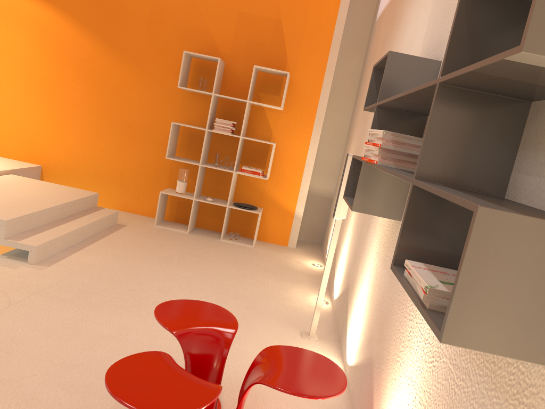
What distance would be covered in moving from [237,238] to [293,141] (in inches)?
52.3

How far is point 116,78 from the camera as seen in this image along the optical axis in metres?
5.64

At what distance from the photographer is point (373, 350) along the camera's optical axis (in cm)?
237

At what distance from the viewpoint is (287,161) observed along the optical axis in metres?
5.67

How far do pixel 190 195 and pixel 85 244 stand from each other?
4.96 ft

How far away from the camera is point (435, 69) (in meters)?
2.24

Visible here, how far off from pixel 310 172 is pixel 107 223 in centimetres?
238

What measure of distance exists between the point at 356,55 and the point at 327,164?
1.42 metres

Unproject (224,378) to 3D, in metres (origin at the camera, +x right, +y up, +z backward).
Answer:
(-0.26, -0.95, -2.58)

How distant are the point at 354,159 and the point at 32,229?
2.80 meters

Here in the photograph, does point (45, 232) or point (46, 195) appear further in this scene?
point (46, 195)

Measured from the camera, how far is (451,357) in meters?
1.42

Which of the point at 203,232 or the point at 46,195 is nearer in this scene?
the point at 46,195

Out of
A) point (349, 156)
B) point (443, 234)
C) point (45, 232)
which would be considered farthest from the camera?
point (45, 232)

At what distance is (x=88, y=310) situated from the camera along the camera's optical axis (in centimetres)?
304

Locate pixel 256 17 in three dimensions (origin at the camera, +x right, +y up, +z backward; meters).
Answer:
(-0.18, 2.16, -5.44)

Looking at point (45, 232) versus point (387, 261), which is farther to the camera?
point (45, 232)

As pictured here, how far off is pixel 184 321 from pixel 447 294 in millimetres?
1411

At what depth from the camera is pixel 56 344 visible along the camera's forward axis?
258 centimetres

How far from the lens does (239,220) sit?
229 inches

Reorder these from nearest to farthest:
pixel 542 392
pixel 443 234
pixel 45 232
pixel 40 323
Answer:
pixel 542 392 < pixel 443 234 < pixel 40 323 < pixel 45 232

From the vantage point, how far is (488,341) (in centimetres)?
87

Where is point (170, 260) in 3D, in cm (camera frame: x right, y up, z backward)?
(-95, -52, -439)
